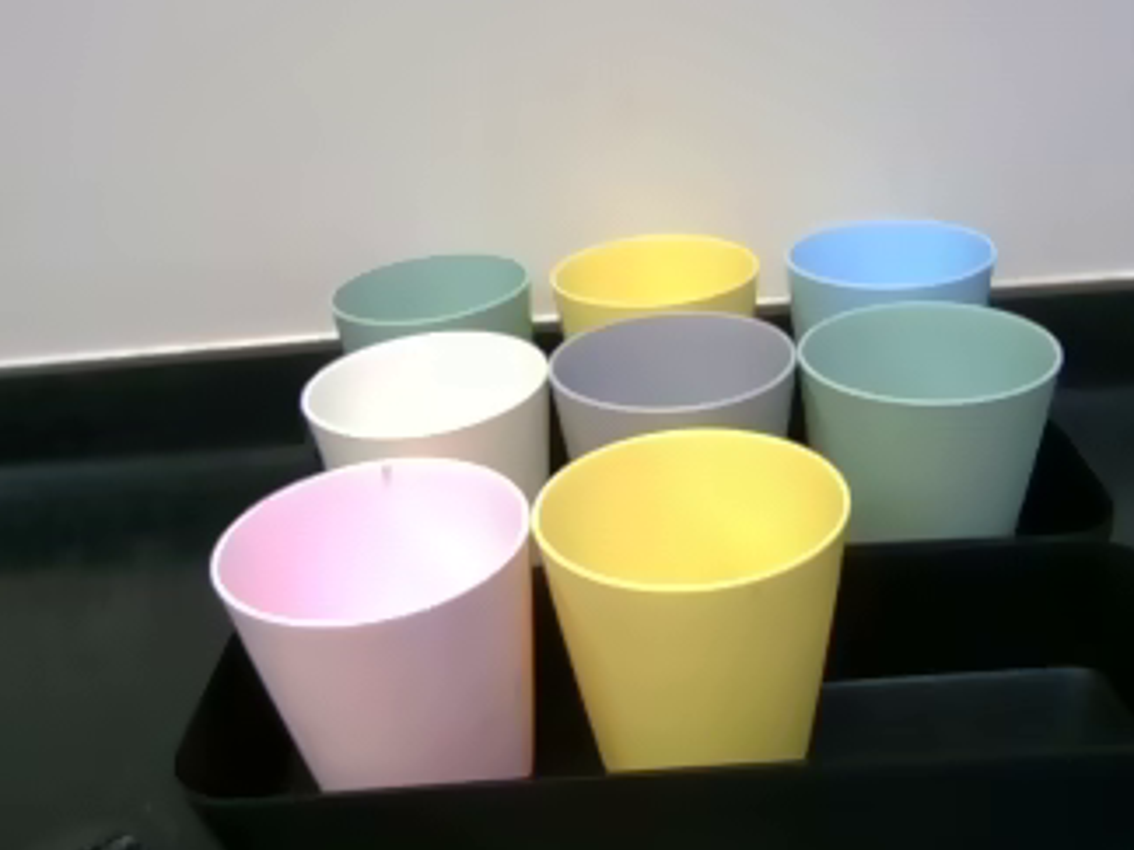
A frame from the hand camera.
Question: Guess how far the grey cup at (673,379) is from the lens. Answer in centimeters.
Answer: 38.6cm

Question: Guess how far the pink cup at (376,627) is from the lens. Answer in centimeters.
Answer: 25.1cm

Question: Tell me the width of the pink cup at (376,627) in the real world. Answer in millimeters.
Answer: 69mm

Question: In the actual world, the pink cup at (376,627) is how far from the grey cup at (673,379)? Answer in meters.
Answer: 0.172m

